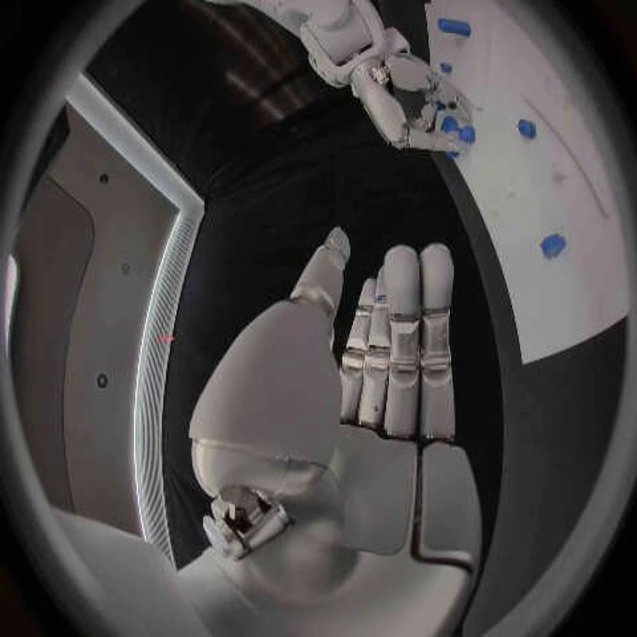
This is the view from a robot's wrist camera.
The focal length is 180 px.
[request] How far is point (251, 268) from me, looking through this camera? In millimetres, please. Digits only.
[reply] 925
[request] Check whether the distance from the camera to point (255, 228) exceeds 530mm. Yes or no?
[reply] Yes.
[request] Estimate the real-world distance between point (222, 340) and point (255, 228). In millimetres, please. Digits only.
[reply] 572
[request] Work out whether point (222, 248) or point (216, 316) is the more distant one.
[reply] point (222, 248)
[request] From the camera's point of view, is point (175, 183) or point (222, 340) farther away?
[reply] point (175, 183)
